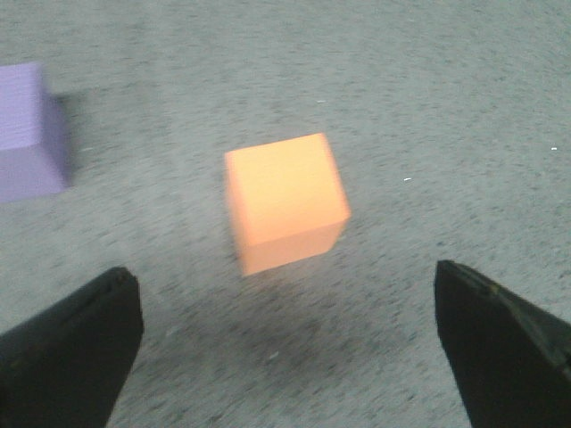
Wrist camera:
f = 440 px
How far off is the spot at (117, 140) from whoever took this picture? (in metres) That's 0.317 m.
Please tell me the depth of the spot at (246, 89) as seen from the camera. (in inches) Maybe 13.9 in.
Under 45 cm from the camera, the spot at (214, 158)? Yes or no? Yes.
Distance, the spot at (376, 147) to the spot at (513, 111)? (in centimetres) Approximately 13.2 cm.
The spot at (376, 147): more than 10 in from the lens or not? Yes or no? Yes.
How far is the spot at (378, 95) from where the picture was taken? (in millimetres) Maybe 366 mm.
